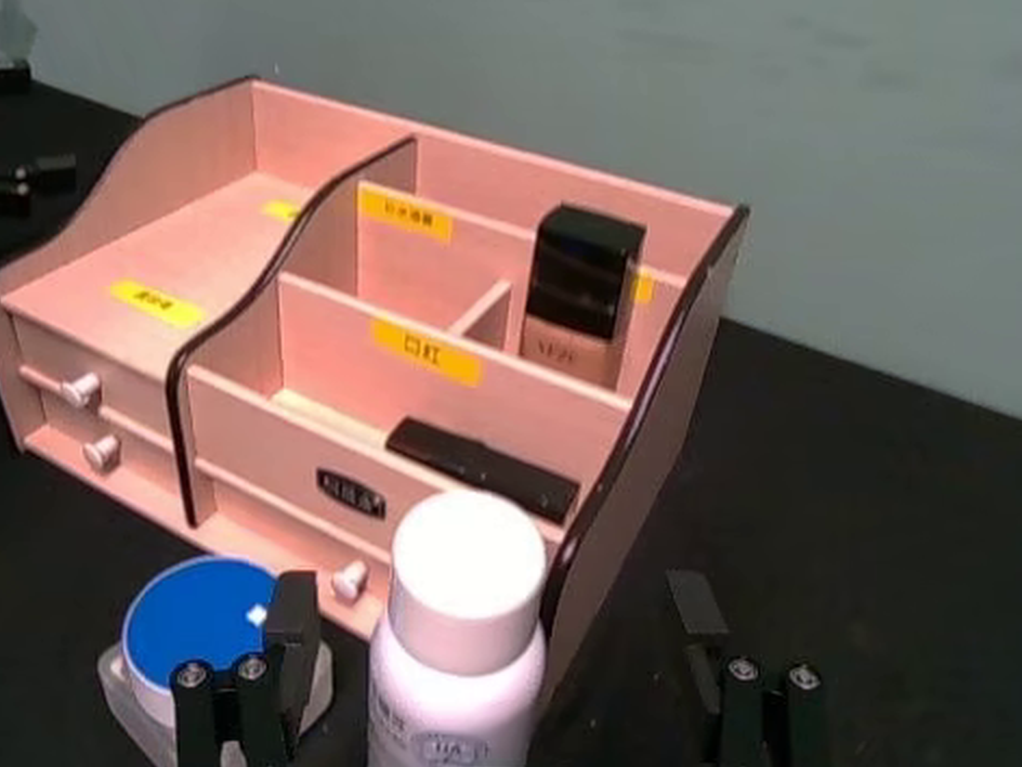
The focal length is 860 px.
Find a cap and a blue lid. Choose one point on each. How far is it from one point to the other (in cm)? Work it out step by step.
Cap: pixel (468, 551), depth ≈ 19.3 cm
Blue lid: pixel (204, 607), depth ≈ 28.1 cm
Difference across the image ≈ 9.5 cm
Depth difference = 28.1 − 19.3 = 8.8 cm
Total distance = √(difference across the image² + depth difference²) = √(9.5² + 8.8²) = 12.9 cm
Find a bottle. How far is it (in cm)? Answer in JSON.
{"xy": [460, 633], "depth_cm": 18.5}
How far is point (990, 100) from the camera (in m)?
0.439
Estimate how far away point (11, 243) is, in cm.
58.0
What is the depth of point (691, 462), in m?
0.435
